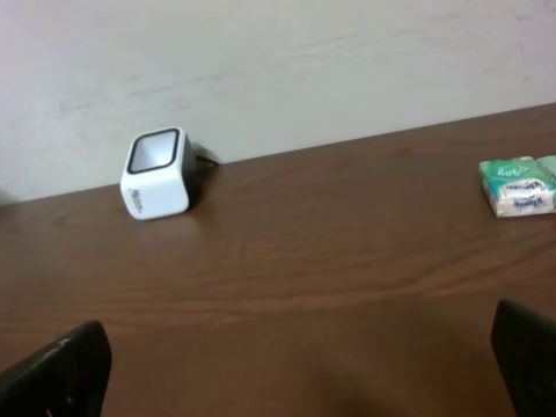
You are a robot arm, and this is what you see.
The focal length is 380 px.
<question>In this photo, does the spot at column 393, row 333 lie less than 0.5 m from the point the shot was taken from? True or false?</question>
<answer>True</answer>
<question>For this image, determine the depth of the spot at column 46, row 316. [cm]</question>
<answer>Around 40.0 cm.</answer>
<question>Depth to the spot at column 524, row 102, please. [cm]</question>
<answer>I'd estimate 53.8 cm.</answer>
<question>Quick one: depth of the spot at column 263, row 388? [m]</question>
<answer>0.272 m from the camera.</answer>
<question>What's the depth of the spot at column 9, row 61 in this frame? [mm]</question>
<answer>The depth is 549 mm.</answer>
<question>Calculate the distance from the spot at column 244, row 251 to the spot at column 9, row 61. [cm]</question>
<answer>Looks like 45.7 cm.</answer>
